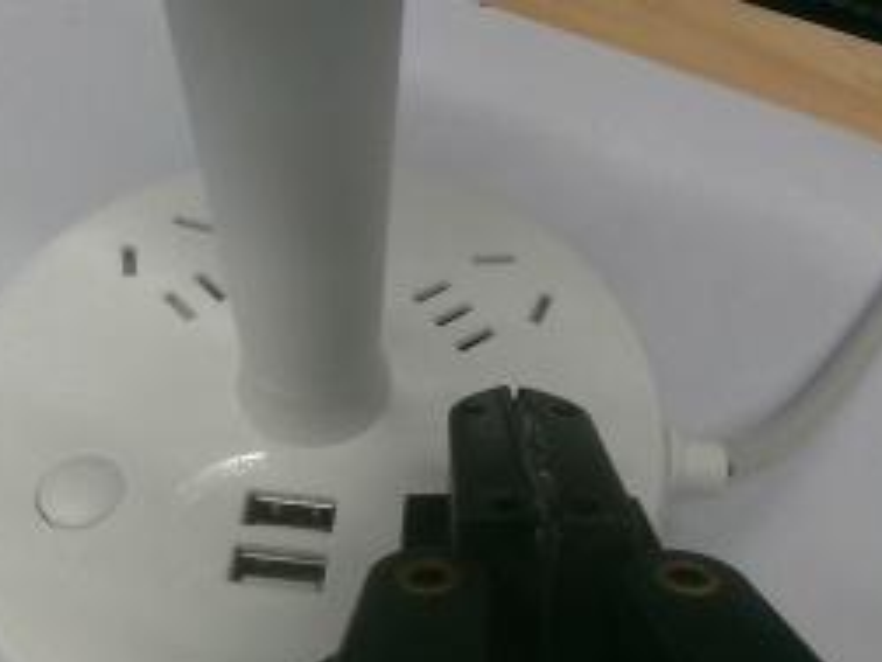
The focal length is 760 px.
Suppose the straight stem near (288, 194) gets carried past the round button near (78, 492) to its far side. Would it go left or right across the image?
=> left
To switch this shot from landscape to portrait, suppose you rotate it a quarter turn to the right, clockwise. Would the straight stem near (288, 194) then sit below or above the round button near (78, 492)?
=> below
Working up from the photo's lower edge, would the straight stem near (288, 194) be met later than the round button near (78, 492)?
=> yes
